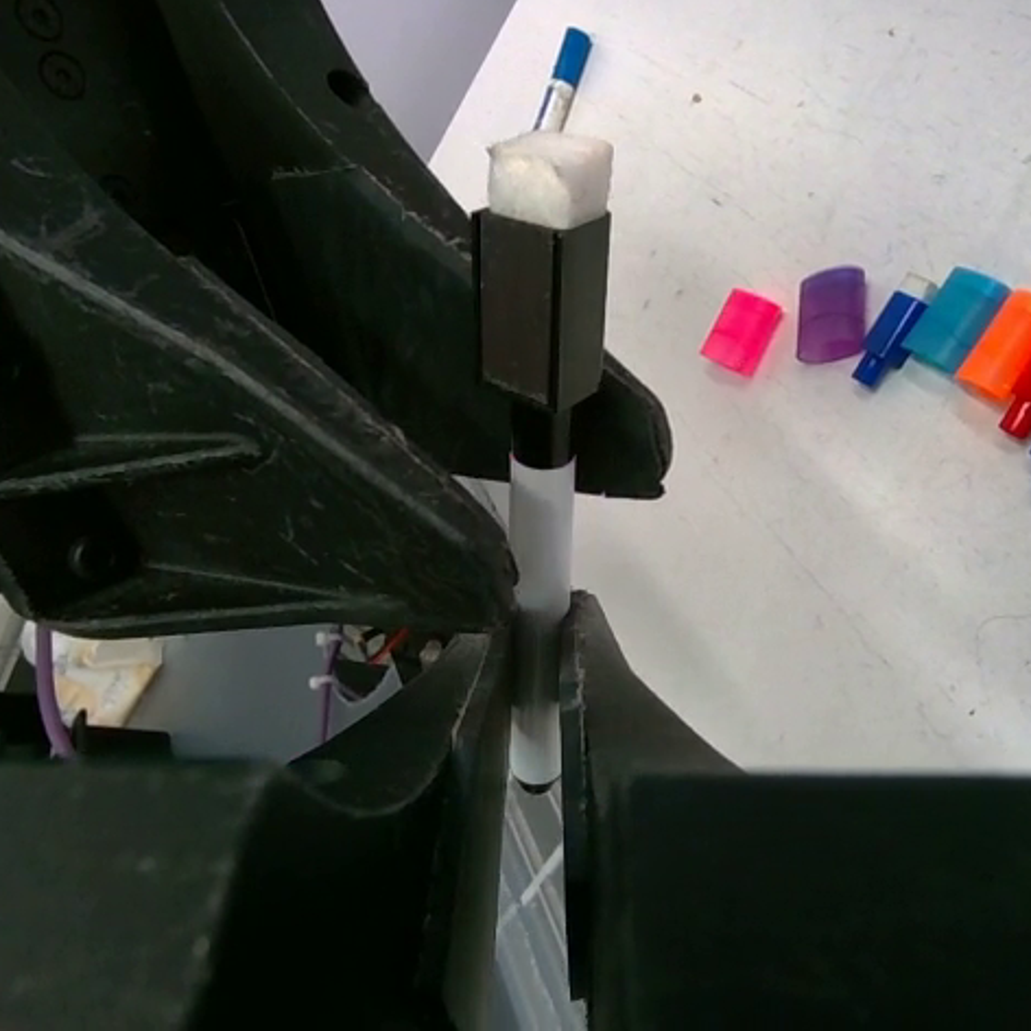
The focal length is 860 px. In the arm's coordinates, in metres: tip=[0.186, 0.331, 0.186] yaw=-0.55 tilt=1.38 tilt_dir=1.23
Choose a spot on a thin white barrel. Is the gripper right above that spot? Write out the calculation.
Thin white barrel: pixel (542, 507)
Spot straight below the gripper: (543, 614)
Error right in the picture ≈ 0.027 m
Error up in the picture ≈ 0.005 m
Picture right, in the arm's axes = (cos(yaw), sin(yaw)) = (cos(-0.55), sin(-0.55)) = (0.853, -0.523)
Picture up, in the arm's axes = (-sin(yaw), cos(yaw)) = (0.523, 0.853)
Move = error right × picture right + error up × picture up = 0.027 × (0.853, -0.523) + 0.005 × (0.523, 0.853) = (0.026, -0.010) m
New position = tip + move = (0.186, 0.331) + (0.026, -0.010) = (0.212, 0.321) m
Length of the move = √(0.026² + (-0.010)²) = 0.028 m
Lined up (within 0.02 m)? 0.028 ≥ 0.02, so no
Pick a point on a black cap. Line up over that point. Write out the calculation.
Black cap: pixel (544, 306)
Spot straight below the gripper: (543, 614)
Error right in the picture ≈ 0.048 m
Error up in the picture ≈ 0.018 m
Picture right, in the arm's axes = (cos(yaw), sin(yaw)) = (cos(-0.55), sin(-0.55)) = (0.853, -0.523)
Picture up, in the arm's axes = (-sin(yaw), cos(yaw)) = (0.523, 0.853)
Move = error right × picture right + error up × picture up = 0.048 × (0.853, -0.523) + 0.018 × (0.523, 0.853) = (0.050, -0.010) m
New position = tip + move = (0.186, 0.331) + (0.050, -0.010) = (0.236, 0.321) m
Length of the move = √(0.050² + (-0.010)²) = 0.051 m
Lined up already (within 0.02 m)? 0.051 ≥ 0.02, so no
